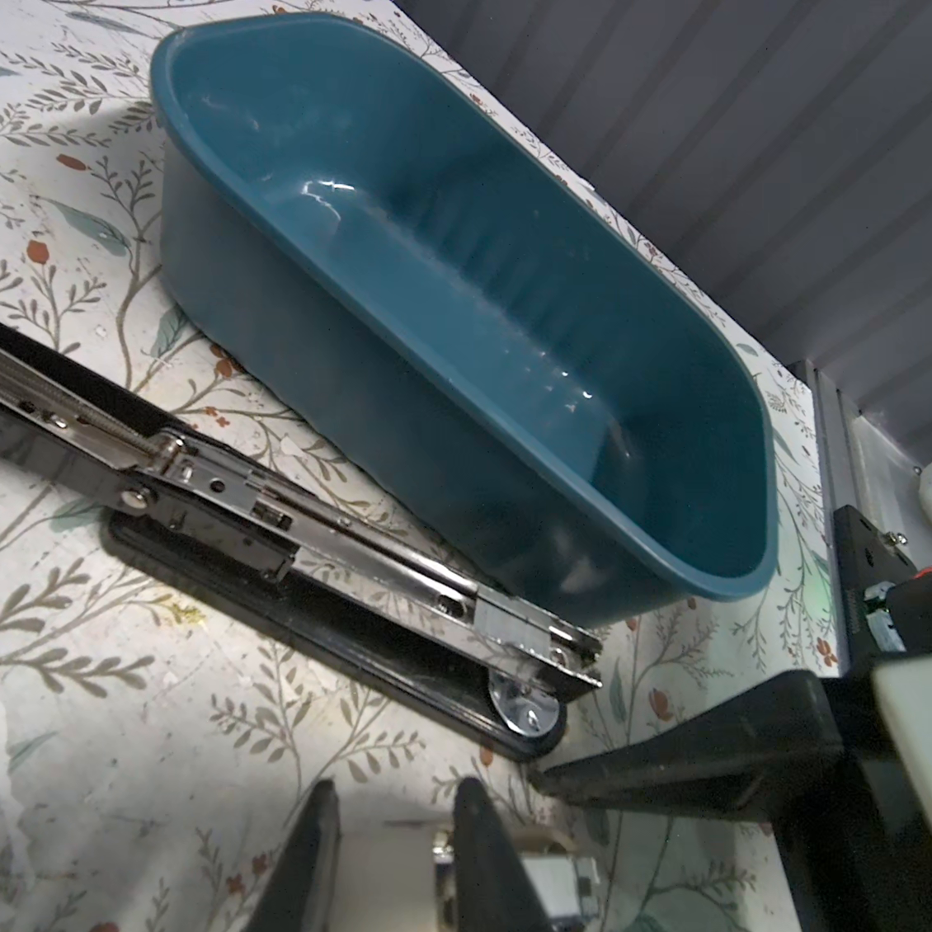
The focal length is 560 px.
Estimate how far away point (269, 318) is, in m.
0.17
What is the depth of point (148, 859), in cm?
12.3
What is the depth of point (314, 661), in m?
0.16
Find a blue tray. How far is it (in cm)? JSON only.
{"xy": [386, 257], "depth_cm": 27.3}
